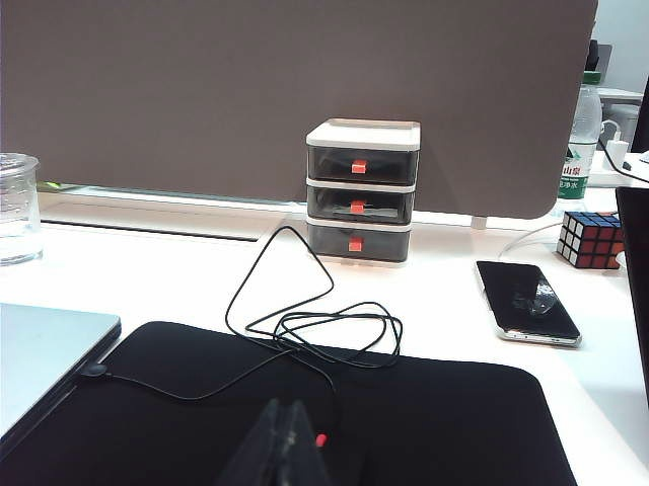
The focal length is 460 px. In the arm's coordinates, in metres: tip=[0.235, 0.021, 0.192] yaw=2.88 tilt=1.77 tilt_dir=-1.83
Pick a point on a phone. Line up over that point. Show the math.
Phone: at (527, 302)
Going straight down, the gripper lands: below the image
Error right in the image ≈ 0.215 m
Error up in the image ≈ 0.359 m
Image right, in the arm's axes = (cos(yaw), sin(yaw)) = (cos(2.88), sin(2.88)) = (-0.966, 0.259)
Image up, in the arm's axes = (-sin(yaw), cos(yaw)) = (-0.259, -0.966)
Move = error right * image right + error up * image up = 0.215 * (-0.966, 0.259) + 0.359 * (-0.259, -0.966) = (-0.301, -0.291) m
Goal = tip + move = (0.235, 0.021) + (-0.301, -0.291) = (-0.066, -0.270) m
Distance to move = sqrt((-0.301)^2 + (-0.291)^2) = 0.419 m
Lined up before moving (within 0.02 m)? 0.419 >= 0.02, so no
